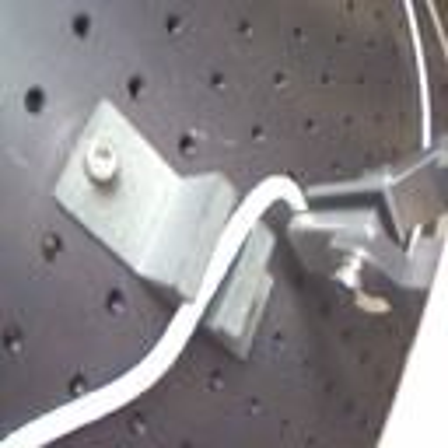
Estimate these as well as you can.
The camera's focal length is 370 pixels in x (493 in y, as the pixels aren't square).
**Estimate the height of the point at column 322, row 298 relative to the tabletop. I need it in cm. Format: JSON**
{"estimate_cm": 0.0}

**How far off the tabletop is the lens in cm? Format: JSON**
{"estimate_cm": 11.5}

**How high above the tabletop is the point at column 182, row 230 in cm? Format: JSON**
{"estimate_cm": 2.0}

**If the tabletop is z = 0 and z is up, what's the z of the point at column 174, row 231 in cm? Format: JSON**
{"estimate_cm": 1.6}

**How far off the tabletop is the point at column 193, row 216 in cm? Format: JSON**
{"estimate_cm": 2.3}

